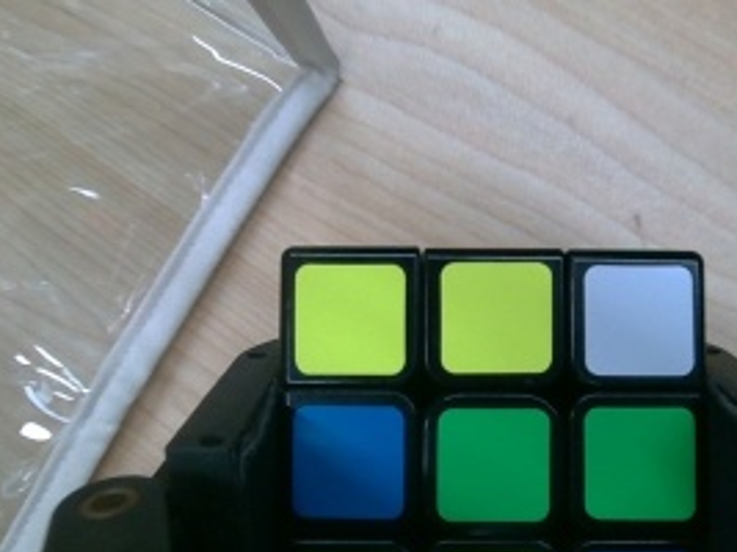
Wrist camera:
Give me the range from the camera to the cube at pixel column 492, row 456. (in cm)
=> The cube at pixel column 492, row 456 has a depth from the camera of 8.0 centimetres.
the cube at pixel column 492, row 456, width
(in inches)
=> The true width of the cube at pixel column 492, row 456 is 0.6 inches.
